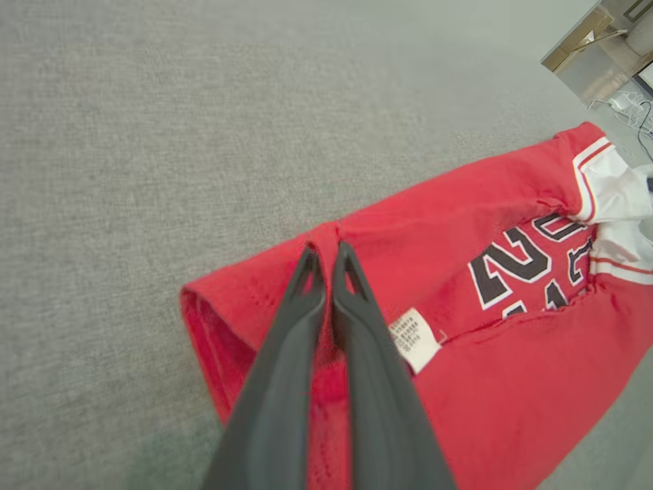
Q: By how much does the camera's distance to the point at (301, 96) exceed its distance to the cloth located at (496, 382) (centimeters)?
A: Around 4.4 cm, I think.
Q: Which one is more in the foreground, the point at (173, 248) or the point at (640, 112)?
A: Should be the point at (173, 248).
Q: Check which of the point at (598, 313) and the point at (261, 238) is farther from the camera.
A: The point at (598, 313), it's more distant.
Q: Checking: how far is the point at (492, 297) from my camera right now (centimeters)?
A: The camera is 19.7 cm from the point at (492, 297).
Q: Please tell me the depth of the point at (94, 388) as seen from the camera. Report lengths in centimeters.
A: Approximately 10.4 cm.
Q: Q: distance between the cloth located at (496, 382) and the point at (173, 248) (centimeters)?
A: I'd say 16.4 cm.
